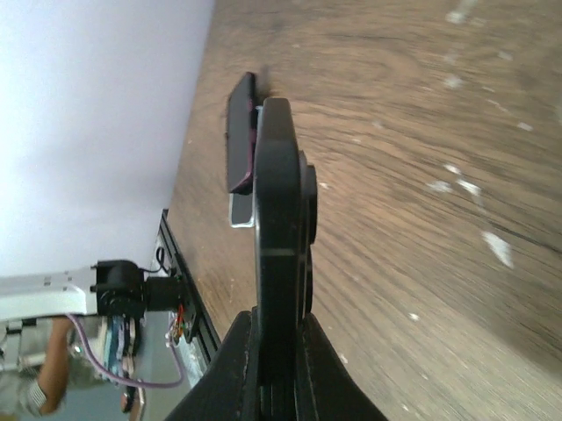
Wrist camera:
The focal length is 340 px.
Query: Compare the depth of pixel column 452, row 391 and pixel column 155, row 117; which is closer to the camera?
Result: Pixel column 452, row 391
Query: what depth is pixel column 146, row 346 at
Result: 34.1in
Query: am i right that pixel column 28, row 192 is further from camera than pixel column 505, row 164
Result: Yes
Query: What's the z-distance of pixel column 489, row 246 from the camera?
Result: 7.3in
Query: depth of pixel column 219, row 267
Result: 20.1in
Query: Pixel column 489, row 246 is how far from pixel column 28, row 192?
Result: 33.9in
